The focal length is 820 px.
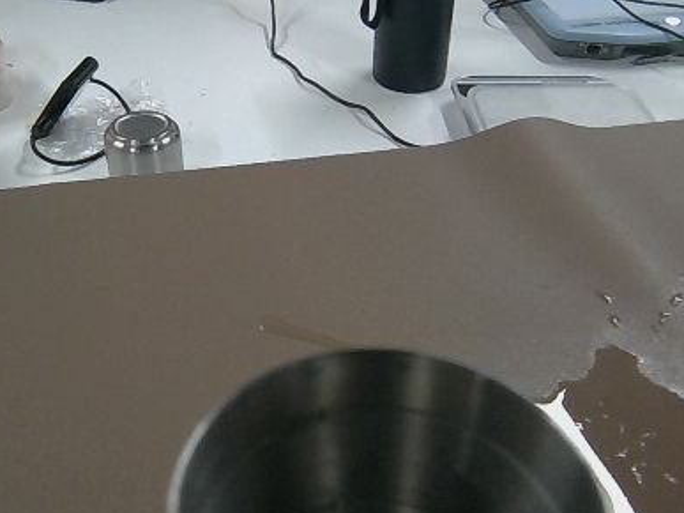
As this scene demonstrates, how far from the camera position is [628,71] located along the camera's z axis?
816 millimetres

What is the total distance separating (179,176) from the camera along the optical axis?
17.92 inches

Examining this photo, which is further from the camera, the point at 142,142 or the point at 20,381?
the point at 142,142

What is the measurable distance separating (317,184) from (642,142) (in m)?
0.200

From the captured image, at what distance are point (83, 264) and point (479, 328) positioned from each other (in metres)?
0.188

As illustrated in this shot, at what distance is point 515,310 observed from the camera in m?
0.378

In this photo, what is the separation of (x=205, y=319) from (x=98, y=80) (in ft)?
1.373

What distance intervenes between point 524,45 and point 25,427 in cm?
69.1

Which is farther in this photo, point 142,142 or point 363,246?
point 142,142

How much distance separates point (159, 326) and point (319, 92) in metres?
0.446

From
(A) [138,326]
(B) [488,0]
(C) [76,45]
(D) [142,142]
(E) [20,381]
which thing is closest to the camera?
(E) [20,381]

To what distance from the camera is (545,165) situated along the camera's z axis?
1.525 feet

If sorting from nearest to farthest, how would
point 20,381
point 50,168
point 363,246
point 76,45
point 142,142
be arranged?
point 20,381 → point 363,246 → point 142,142 → point 50,168 → point 76,45

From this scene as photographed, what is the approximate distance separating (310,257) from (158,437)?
0.125 meters

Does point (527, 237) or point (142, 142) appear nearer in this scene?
point (527, 237)

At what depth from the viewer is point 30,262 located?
39.1 centimetres

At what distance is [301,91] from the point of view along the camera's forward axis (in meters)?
0.764

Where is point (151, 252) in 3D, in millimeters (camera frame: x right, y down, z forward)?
(-94, -2, 400)

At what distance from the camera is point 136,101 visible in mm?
717

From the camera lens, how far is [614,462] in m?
0.314

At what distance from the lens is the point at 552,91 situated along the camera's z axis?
0.703 m

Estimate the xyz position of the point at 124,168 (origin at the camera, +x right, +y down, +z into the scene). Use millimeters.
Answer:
(-159, -64, 591)

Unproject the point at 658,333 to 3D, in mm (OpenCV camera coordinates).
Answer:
(138, 33, 370)
